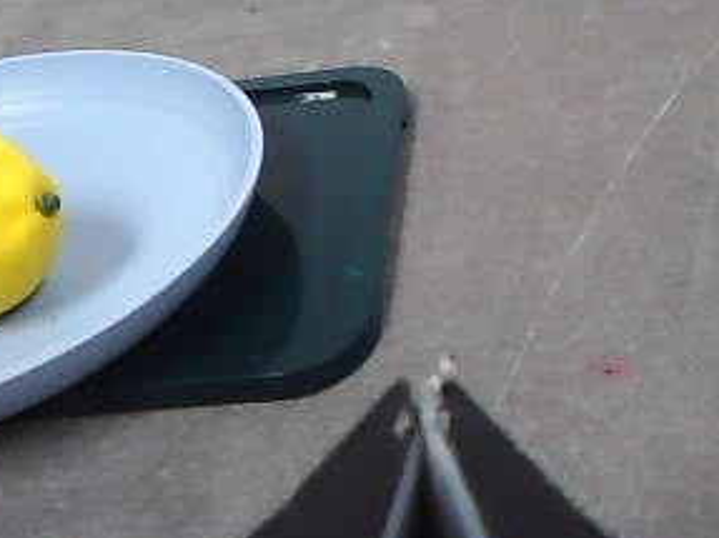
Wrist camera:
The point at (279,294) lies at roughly 12.9in from the camera.
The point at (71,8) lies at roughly 20.8in from the camera.
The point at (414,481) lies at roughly 4.3in from the camera.
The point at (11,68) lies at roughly 16.6in from the camera.
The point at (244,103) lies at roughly 14.0in from the camera.
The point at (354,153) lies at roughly 14.9in from the camera.
